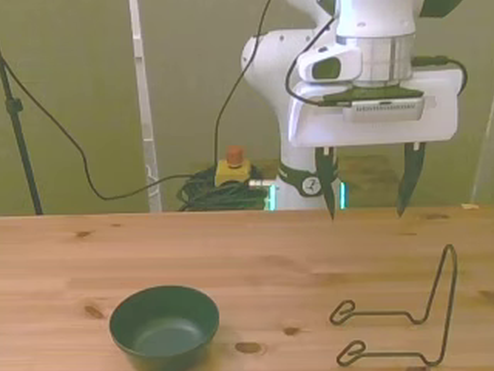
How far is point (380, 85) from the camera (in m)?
0.671
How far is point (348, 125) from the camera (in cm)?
70.5
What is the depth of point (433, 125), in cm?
70.2
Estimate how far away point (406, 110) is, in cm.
69.5
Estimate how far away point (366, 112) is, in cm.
69.7
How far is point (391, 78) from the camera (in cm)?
65.6
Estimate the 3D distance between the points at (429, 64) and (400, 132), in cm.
8.0
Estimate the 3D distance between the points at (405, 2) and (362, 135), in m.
0.148
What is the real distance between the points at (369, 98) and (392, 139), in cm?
5.7
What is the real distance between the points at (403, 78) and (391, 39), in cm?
4.6
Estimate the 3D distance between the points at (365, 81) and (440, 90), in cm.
9.4
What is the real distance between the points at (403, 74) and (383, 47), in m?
0.041
